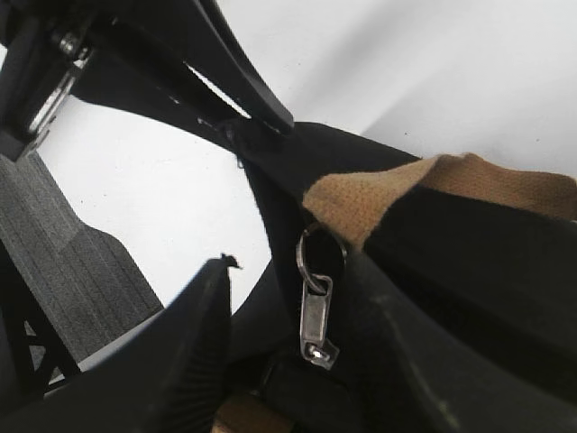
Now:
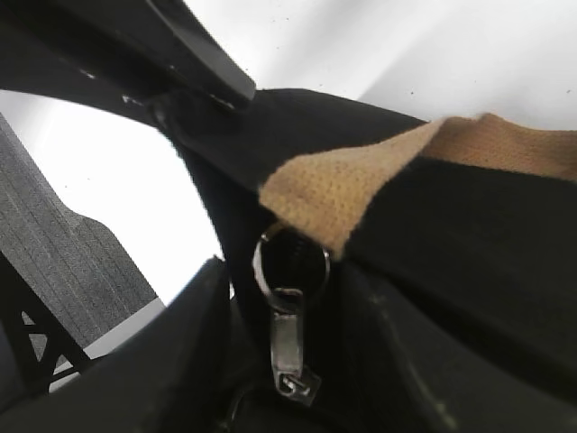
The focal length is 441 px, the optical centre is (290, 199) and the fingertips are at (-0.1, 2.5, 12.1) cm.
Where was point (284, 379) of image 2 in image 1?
[310, 346]
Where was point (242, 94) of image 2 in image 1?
[286, 123]
